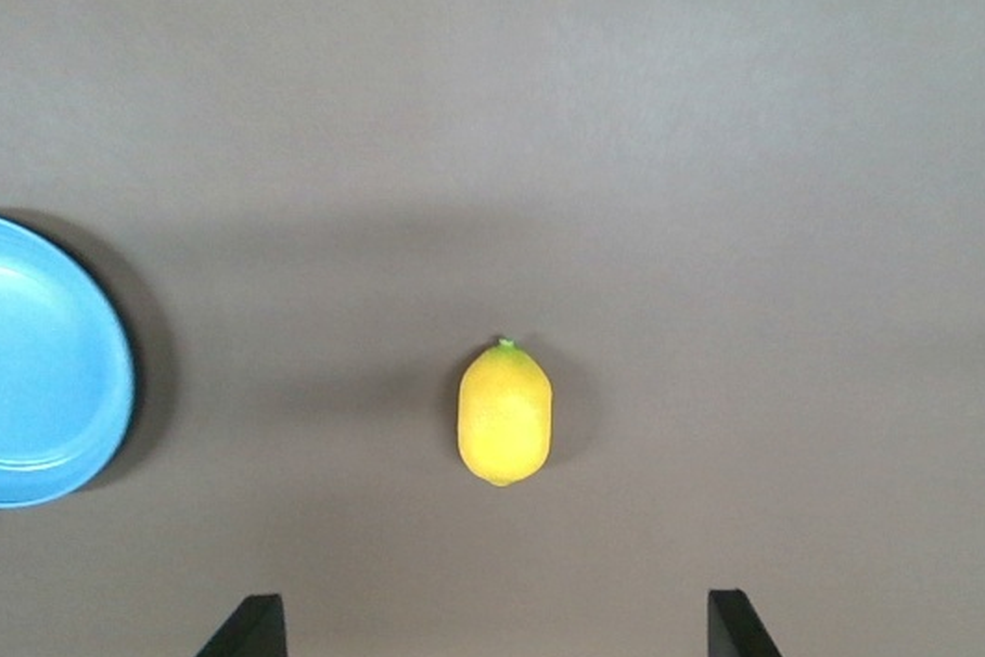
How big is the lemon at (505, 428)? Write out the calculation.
Physical size ~ 9.2 cm
Opposite edges: (505, 338), (505, 485)
Size in pixels = 485 - 338 = 147 px
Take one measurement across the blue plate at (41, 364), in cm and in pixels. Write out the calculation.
Physical size ~ 18.0 cm
Opposite edges: (40, 238), (40, 502)
Size in pixels = 502 - 238 = 264 px
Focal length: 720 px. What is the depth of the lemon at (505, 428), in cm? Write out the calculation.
Distance = focal length * physical size / size in pixels = 720 * 9.2 / 147 = 45.1 cm
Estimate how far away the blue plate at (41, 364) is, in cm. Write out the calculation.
Distance = focal length * physical size / size in pixels = 720 * 18.0 / 264 = 49.1 cm
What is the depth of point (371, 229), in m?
0.462
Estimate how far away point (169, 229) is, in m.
0.462
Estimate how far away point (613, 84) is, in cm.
43.7
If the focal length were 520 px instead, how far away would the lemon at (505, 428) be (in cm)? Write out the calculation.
Distance = focal length * physical size / size in pixels = 520 * 9.2 / 147 = 32.5 cm
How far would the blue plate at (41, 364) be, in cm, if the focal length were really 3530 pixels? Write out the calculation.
Distance = focal length * physical size / size in pixels = 3530 * 18.0 / 264 = 240.7 cm
